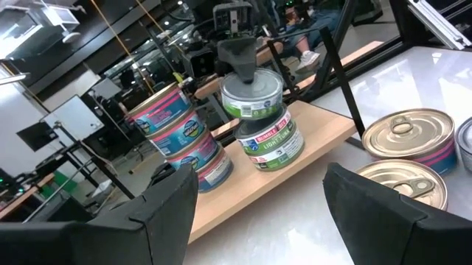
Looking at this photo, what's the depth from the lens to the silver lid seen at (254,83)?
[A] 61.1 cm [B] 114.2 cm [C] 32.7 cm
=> C
